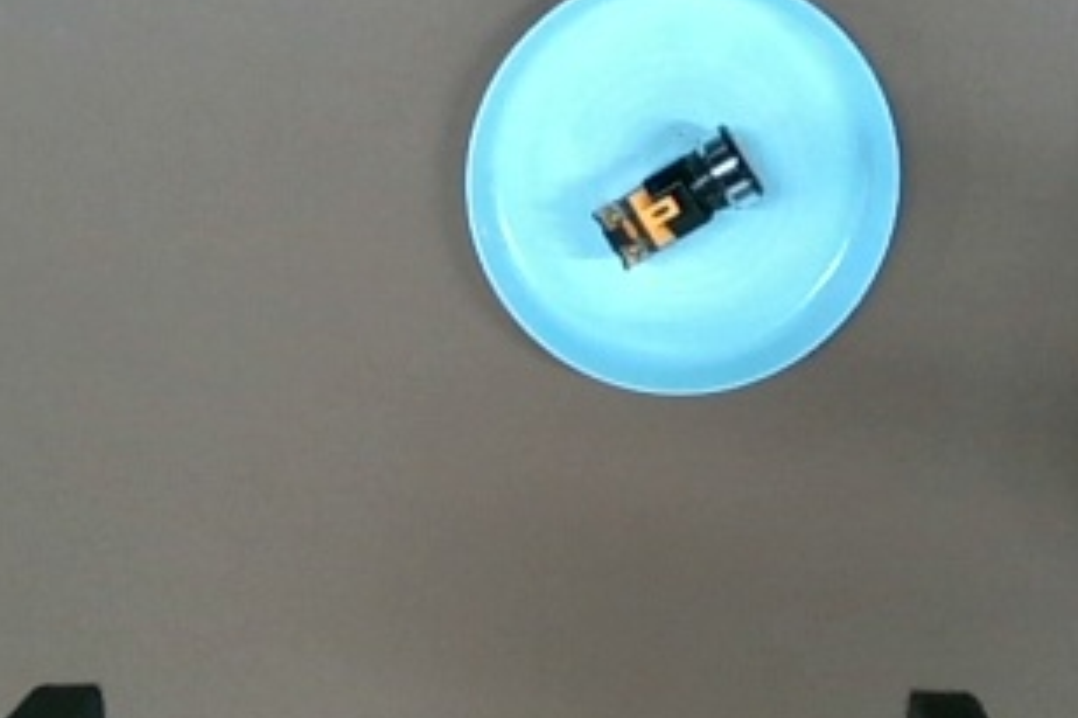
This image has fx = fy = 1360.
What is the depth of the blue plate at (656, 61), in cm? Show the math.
Physical span ≈ 18.6 cm
Opposite edges: (467, 180), (897, 180)
Span in the image = 897 - 467 = 430 px
Distance = focal length × physical span / span in the image = 1360 × 18.6 / 430 = 58.8 cm
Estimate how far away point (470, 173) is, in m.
0.581
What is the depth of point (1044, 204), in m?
0.607
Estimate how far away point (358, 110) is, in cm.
59.1
